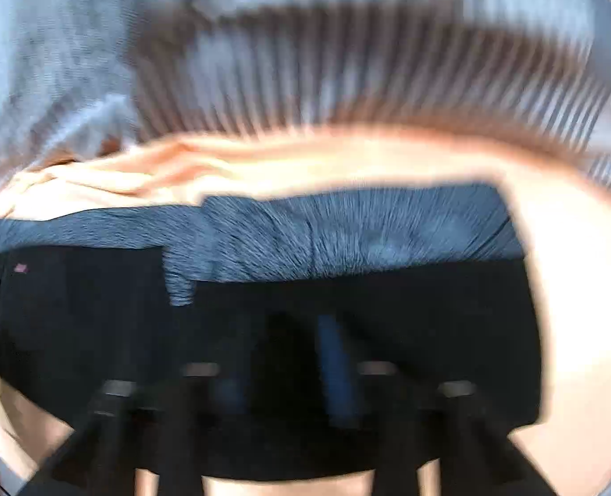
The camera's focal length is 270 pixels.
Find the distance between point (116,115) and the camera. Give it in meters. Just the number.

0.153

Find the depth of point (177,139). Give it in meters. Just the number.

0.182

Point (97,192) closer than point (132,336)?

no

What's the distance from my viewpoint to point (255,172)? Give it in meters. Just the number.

0.203

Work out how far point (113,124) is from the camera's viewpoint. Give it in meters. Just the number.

0.158

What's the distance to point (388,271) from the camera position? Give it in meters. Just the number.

0.183

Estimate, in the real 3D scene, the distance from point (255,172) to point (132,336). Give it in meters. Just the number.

0.155

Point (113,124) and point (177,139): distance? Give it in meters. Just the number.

0.057

